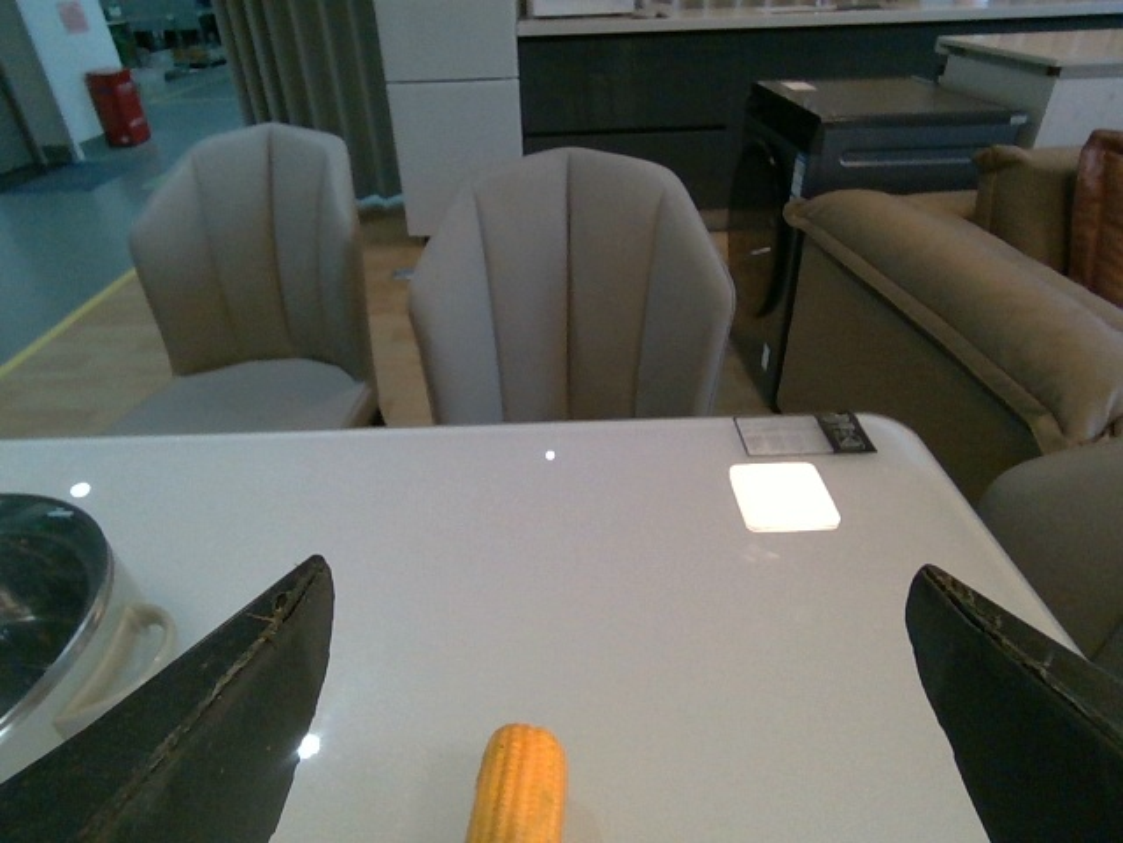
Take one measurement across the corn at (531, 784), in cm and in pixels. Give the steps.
Actual size ≈ 4.7 cm
Edge pixels: (477, 782), (565, 786)
Apparent size = sqrt((565 - 477)^2 + (786 - 782)^2) = 88 px
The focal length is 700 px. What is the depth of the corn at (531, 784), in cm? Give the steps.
Depth = focal length * actual size / apparent size = 700 * 4.7 / 88 = 37.4 cm
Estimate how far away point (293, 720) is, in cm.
8.7
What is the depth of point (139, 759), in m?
0.063
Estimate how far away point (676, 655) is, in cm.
51.9
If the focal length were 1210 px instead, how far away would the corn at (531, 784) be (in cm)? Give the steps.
Depth = focal length * actual size / apparent size = 1210 * 4.7 / 88 = 64.6 cm
